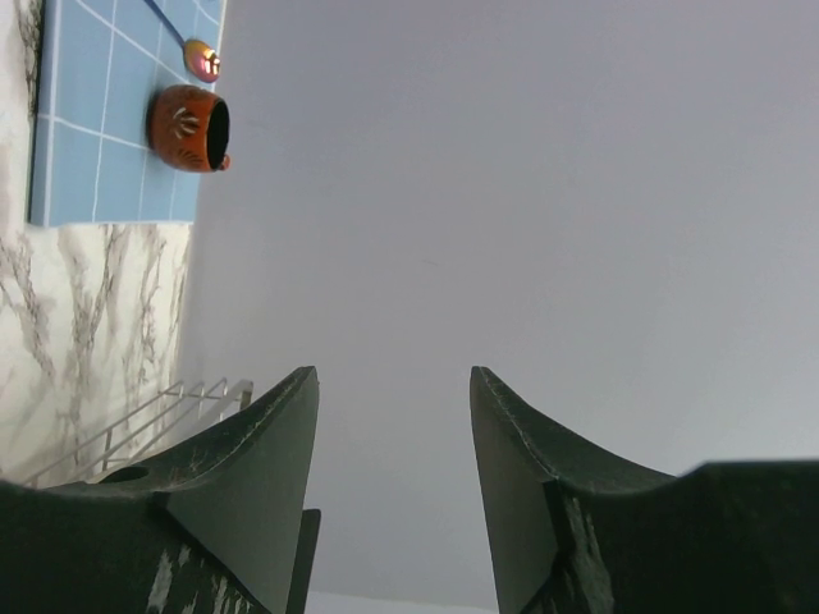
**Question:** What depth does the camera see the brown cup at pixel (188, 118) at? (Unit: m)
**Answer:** around 0.463 meters

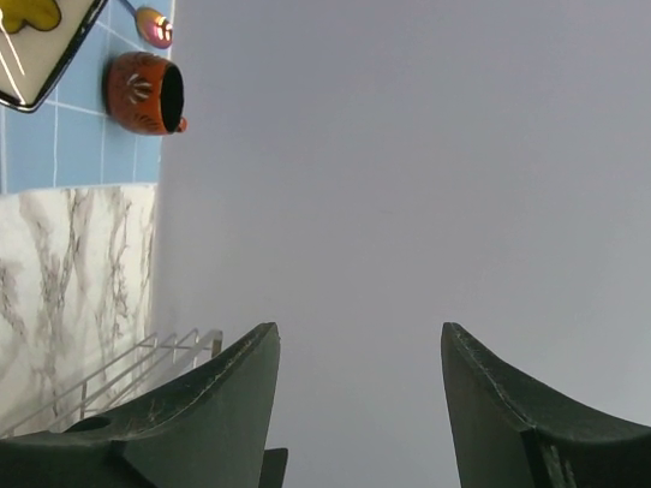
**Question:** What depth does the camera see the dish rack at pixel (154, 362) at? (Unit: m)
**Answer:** around 0.706 meters

